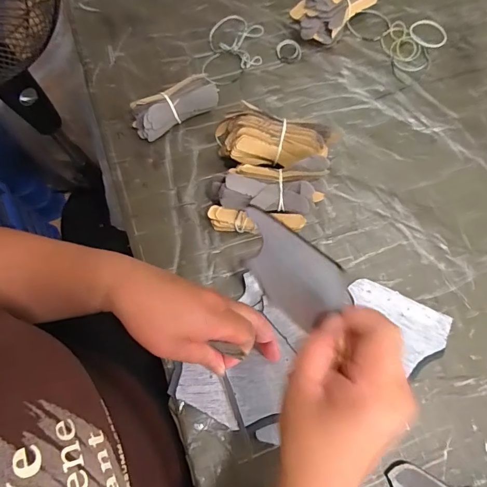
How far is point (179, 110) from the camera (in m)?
0.441
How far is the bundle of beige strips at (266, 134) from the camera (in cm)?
43.6
